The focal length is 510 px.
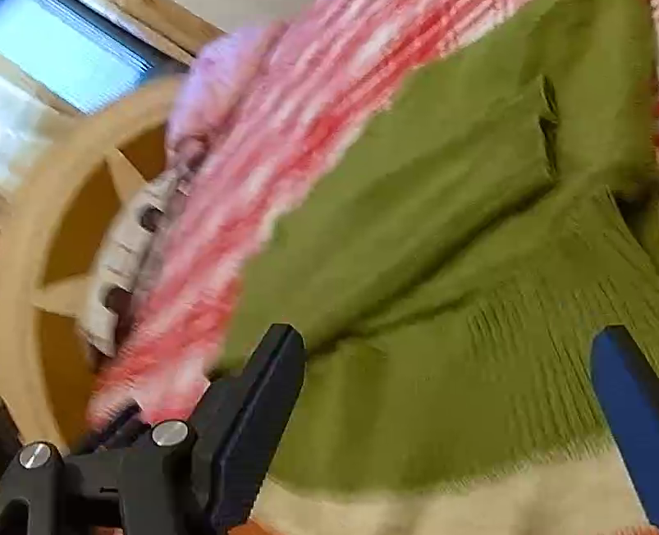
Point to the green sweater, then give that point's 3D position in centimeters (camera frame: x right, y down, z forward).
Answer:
(482,208), at (7.5, -2.9, 24.0)

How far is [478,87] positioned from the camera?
0.308 m

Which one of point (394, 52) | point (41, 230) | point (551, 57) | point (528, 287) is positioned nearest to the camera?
point (528, 287)

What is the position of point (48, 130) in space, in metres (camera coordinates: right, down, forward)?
(-1.099, -0.459, 1.661)

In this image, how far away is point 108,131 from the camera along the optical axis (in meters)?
1.750

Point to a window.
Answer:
(30,11)

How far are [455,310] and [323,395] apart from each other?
0.117 metres

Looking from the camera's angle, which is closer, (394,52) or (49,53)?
(394,52)

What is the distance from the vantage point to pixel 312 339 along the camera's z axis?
34.1cm

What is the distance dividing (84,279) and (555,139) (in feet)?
5.457

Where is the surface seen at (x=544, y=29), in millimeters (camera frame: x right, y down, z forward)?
(122, -139, 252)

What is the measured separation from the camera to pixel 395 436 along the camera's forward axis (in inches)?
9.74

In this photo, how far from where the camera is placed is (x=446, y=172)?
294 mm

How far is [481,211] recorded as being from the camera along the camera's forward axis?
24.1cm

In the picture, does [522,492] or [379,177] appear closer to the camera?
[522,492]

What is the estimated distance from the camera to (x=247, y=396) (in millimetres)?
95

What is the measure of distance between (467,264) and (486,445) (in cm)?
9.1

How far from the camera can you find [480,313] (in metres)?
0.229

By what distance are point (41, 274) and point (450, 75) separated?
5.168 feet
